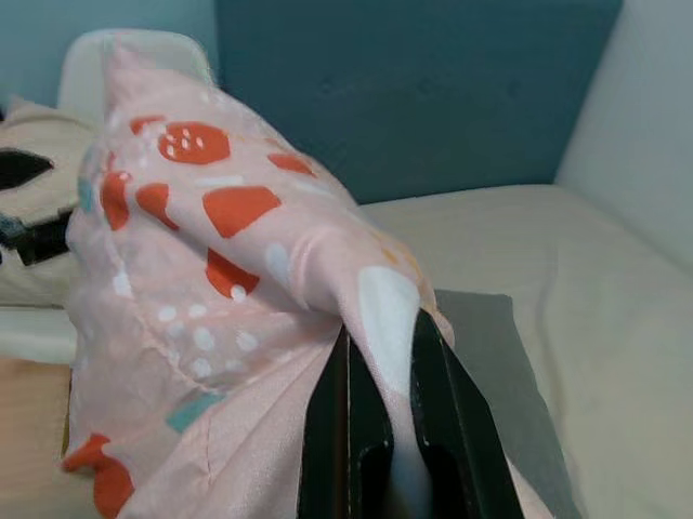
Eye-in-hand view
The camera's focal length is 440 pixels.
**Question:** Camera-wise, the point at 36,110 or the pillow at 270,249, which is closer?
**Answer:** the pillow at 270,249

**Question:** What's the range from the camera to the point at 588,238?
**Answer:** 92.4 cm

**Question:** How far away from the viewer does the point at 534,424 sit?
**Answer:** 52.7 cm

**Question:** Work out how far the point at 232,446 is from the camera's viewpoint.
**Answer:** 11.1 cm

